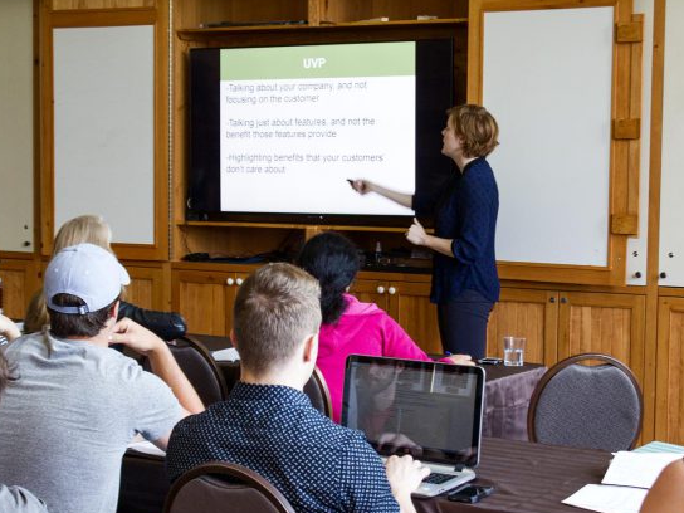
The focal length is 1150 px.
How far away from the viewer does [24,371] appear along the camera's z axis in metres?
2.43

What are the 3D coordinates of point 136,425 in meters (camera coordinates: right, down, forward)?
(-0.43, 0.36, 2.42)

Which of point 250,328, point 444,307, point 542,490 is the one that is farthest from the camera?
point 444,307

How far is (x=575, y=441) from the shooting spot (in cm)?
337

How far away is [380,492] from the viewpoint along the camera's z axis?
1.98 metres

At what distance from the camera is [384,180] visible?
5.80 m

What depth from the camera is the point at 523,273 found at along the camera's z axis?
5.32 m

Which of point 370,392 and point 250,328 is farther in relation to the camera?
point 370,392

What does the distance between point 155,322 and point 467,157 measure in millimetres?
2067

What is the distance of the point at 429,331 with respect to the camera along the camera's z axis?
562 centimetres

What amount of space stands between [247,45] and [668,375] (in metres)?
2.80

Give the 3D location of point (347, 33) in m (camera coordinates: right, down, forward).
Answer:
(0.03, -1.14, 5.87)

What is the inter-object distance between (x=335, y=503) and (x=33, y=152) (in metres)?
4.84

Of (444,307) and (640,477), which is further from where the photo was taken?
(444,307)

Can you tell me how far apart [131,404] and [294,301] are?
0.52 meters

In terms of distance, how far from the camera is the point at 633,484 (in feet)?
8.03

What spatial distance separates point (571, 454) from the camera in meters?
2.74

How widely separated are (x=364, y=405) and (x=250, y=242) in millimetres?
4053

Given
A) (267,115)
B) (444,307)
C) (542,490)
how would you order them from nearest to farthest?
(542,490), (444,307), (267,115)

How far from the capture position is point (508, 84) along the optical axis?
17.3 ft

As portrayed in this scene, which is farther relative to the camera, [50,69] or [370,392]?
[50,69]

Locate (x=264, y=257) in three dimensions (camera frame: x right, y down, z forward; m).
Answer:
(-0.41, 0.00, 6.12)

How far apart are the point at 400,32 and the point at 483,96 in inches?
31.3
